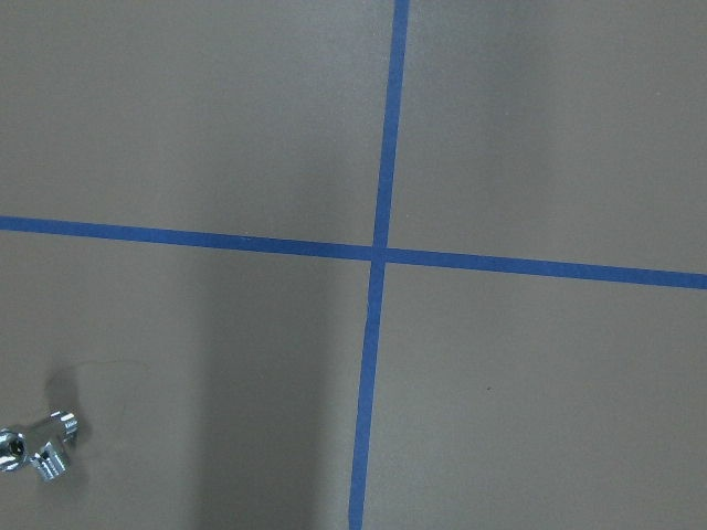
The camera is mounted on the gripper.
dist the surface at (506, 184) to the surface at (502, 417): 15.9 centimetres
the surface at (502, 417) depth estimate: 34.6 centimetres
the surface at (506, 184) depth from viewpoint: 34.9 centimetres
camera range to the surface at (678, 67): 34.3 centimetres
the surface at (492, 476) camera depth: 34.5 centimetres
